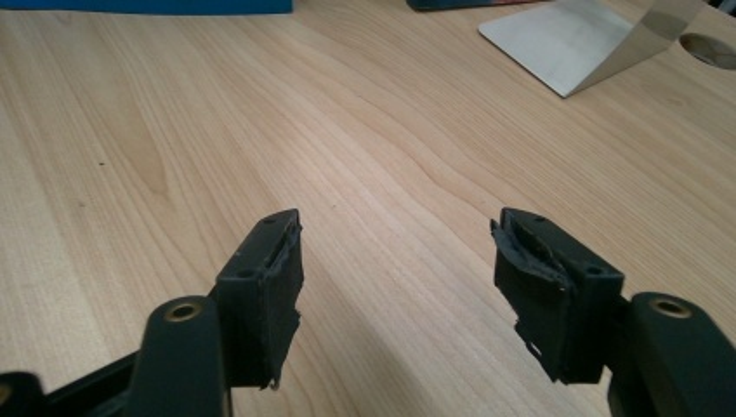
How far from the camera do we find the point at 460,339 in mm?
142

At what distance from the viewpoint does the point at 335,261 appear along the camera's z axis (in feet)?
0.504

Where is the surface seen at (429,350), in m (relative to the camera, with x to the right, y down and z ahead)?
(0.023, 0.052, 0.138)

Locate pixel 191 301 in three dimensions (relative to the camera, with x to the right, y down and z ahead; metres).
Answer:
(-0.032, 0.017, 0.068)

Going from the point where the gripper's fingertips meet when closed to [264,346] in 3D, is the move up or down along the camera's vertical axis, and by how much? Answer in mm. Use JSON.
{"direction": "down", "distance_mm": 17}

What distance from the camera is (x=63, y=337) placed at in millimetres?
124

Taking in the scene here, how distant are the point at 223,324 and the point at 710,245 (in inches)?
8.96

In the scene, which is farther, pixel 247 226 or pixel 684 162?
pixel 684 162

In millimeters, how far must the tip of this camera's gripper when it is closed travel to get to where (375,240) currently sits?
49

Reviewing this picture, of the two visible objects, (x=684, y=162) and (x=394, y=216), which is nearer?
(x=394, y=216)

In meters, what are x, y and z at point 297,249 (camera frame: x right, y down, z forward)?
(-0.017, 0.010, 0.093)

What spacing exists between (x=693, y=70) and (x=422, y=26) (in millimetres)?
204

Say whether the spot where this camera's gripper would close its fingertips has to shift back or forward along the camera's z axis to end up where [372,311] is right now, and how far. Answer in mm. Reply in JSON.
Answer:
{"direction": "forward", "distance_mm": 31}

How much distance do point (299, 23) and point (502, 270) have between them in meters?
0.217

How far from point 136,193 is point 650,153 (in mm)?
270

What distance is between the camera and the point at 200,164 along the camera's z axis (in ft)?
0.561

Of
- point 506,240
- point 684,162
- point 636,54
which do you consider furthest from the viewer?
point 636,54

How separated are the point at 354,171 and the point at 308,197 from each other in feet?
0.089

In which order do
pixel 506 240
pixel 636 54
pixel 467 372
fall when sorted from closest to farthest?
pixel 506 240 < pixel 467 372 < pixel 636 54

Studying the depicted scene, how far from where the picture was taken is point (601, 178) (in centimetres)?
20.1

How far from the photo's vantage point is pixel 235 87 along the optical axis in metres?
0.202

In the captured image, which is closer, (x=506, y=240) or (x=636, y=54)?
(x=506, y=240)

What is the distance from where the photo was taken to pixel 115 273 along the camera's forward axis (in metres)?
0.138

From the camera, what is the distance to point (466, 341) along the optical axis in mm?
142

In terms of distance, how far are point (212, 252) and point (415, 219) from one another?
0.087 metres

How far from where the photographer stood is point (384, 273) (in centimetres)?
15.3

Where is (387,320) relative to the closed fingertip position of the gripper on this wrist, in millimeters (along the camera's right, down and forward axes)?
(-1, 34, 30)
